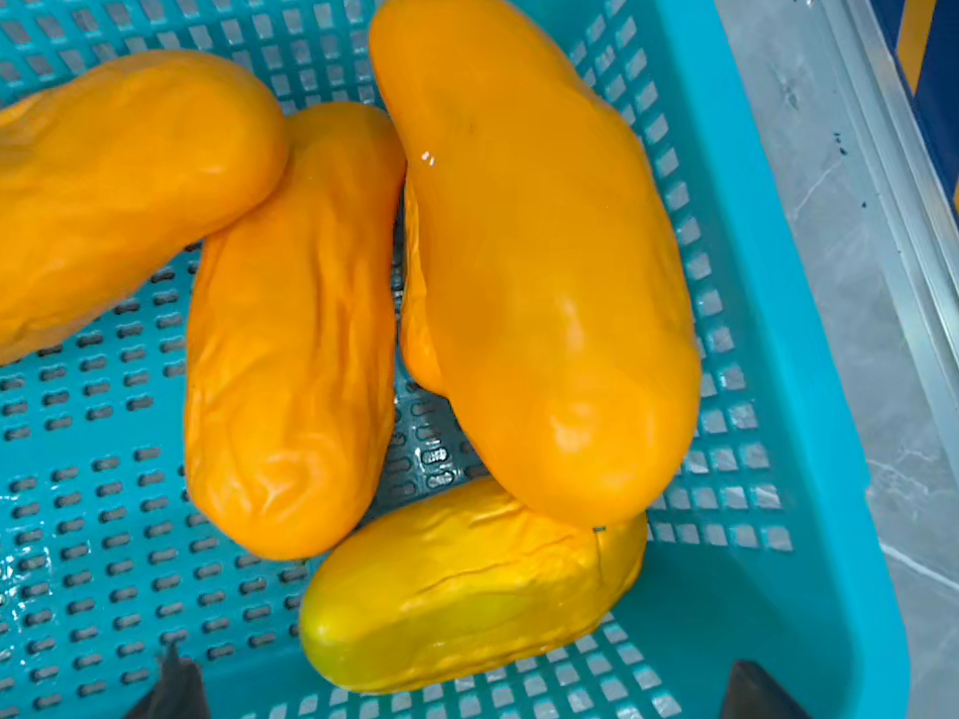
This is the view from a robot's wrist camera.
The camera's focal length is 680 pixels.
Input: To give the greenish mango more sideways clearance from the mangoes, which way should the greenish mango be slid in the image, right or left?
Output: right
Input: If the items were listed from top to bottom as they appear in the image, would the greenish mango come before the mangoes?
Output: no
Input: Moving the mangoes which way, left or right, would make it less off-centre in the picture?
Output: right
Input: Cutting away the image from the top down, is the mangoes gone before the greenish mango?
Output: yes
